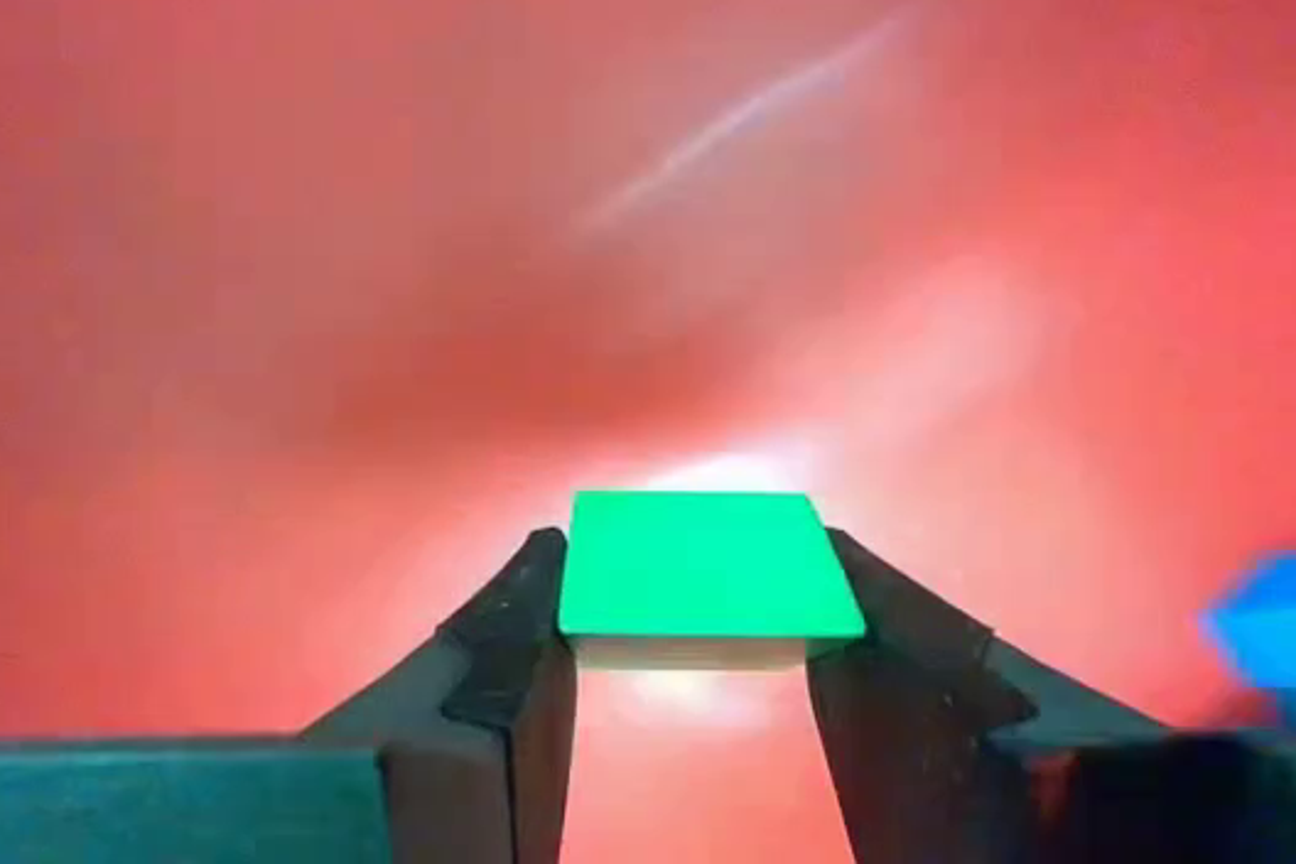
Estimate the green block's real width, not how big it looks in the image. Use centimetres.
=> 3.1 cm.
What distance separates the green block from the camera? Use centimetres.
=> 9.0 cm.
